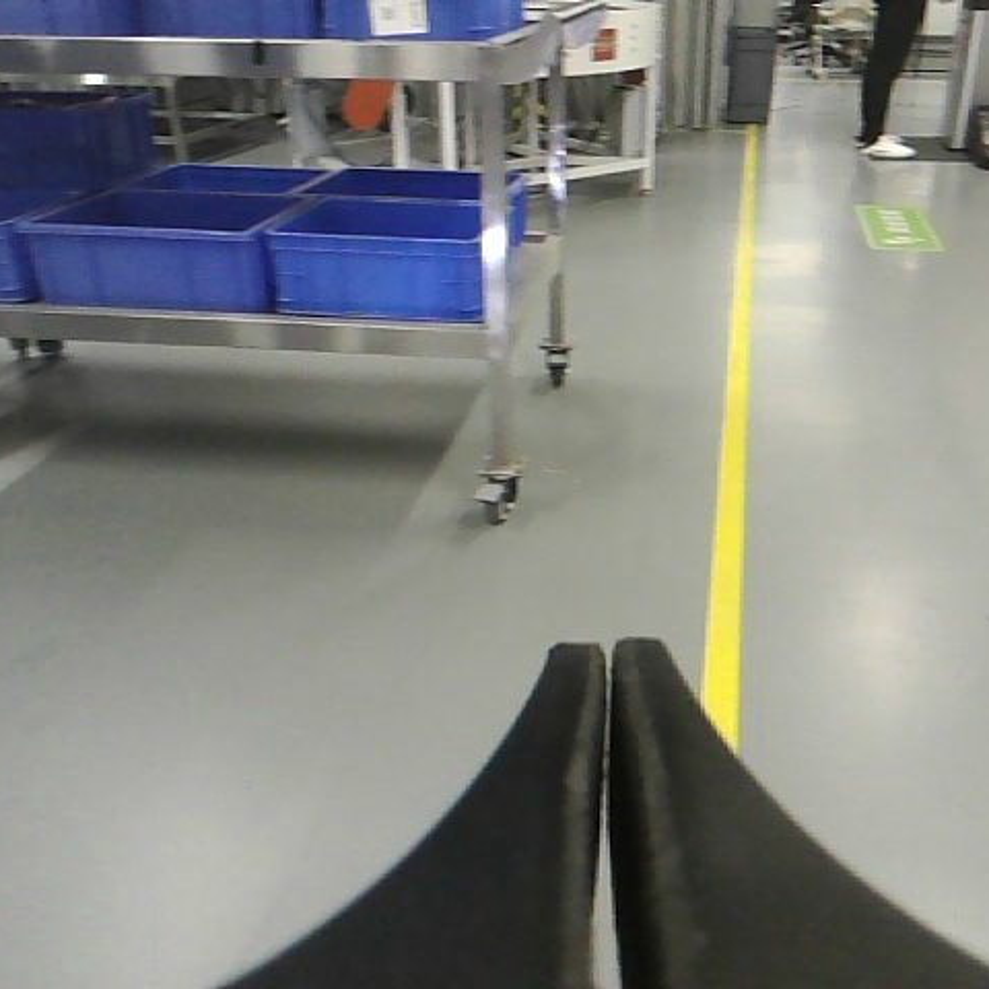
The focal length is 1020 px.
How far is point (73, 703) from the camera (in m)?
1.556
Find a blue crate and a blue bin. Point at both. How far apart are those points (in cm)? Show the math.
Blue crate: at (118, 248), depth ≈ 199.0 cm
Blue bin: at (392, 258), depth ≈ 196.1 cm
Gap in the image plane ≈ 53.5 cm
Depth gap = 199.0 − 196.1 = 2.9 cm
Distance = √(gap in the image plane² + depth gap²) = √(53.5² + 2.9²) = 53.6 cm
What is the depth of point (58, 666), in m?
1.638
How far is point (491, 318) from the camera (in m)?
1.923
